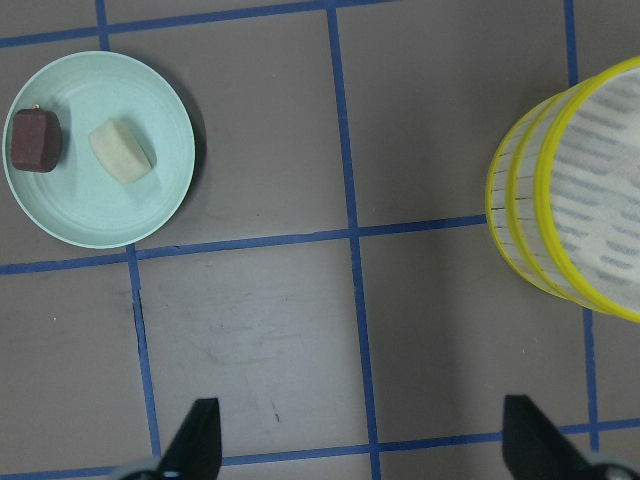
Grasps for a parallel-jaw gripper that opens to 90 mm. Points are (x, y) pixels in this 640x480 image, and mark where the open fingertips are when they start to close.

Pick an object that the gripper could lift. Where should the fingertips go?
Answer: [[90, 168], [159, 134]]

